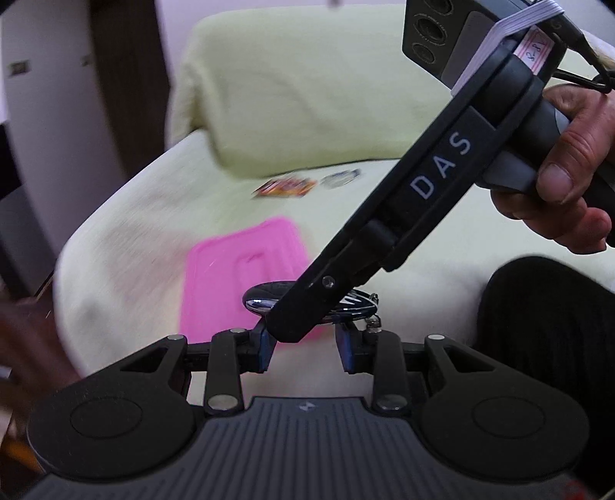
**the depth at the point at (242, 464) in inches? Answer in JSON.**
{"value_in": 1.6}

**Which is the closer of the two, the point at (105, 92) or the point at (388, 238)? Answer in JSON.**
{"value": "point at (388, 238)"}

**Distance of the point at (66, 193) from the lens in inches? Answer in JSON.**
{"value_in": 49.2}

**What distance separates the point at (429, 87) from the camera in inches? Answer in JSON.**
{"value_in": 24.6}

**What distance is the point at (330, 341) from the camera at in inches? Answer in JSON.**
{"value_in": 12.1}

